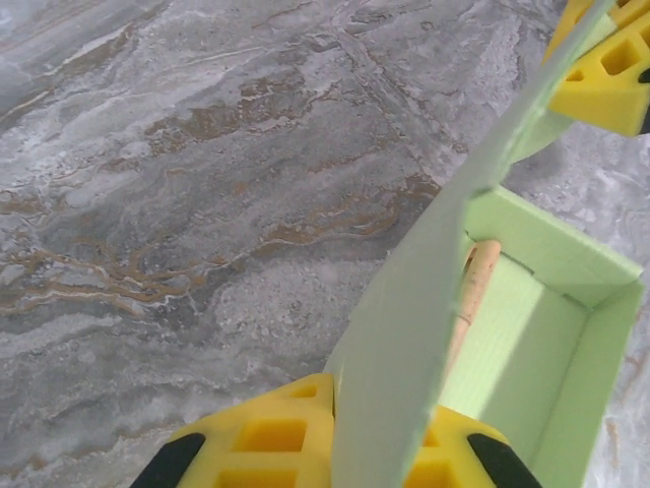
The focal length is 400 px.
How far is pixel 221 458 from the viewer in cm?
5.7

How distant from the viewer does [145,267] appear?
0.21m

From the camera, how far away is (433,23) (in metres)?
0.35

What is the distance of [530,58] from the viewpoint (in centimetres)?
35.7

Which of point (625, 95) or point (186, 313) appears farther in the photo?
point (186, 313)

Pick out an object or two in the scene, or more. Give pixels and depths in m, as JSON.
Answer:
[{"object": "stick", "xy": [469, 295], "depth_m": 0.217}]

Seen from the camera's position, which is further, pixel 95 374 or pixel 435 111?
pixel 435 111

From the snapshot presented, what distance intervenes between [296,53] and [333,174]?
0.370 feet

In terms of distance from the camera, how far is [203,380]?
0.615ft

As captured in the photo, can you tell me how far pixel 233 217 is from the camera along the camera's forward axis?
0.23 meters

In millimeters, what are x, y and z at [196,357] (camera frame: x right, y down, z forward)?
(-64, 54, 192)

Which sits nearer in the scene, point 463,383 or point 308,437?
point 308,437

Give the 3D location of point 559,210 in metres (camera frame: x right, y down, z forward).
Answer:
(0.162, -0.024, 0.280)

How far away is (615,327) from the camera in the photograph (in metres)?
0.20

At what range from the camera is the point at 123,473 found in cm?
16.6

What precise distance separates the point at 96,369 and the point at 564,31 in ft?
0.80

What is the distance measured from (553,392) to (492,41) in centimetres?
30.4

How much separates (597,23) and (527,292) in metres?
0.14
